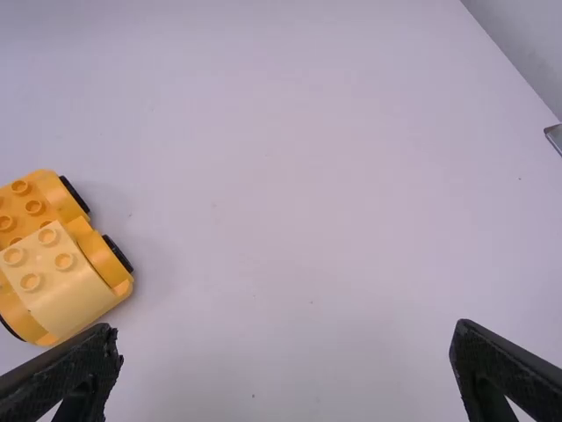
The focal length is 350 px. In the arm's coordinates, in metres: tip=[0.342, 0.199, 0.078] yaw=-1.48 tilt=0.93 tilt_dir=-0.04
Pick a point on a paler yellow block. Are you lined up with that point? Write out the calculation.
Paler yellow block: at (66, 277)
Going straight down, the gripper lands at: (249, 365)
Error right in the picture ≈ -0.094 m
Error up in the picture ≈ 0.036 m
Picture right, in the arm's axes = (cos(yaw), sin(yaw)) = (cos(-1.48), sin(-1.48)) = (0.091, -0.996)
Picture up, in the arm's axes = (-sin(yaw), cos(yaw)) = (0.996, 0.091)
Move = error right × picture right + error up × picture up = -0.094 × (0.091, -0.996) + 0.036 × (0.996, 0.091) = (0.027, 0.097) m
New position = tip + move = (0.342, 0.199) + (0.027, 0.097) = (0.369, 0.296) m
Length of the move = √(0.027² + 0.097²) = 0.101 m
Lined up (within 0.02 m)? 0.101 ≥ 0.02, so no
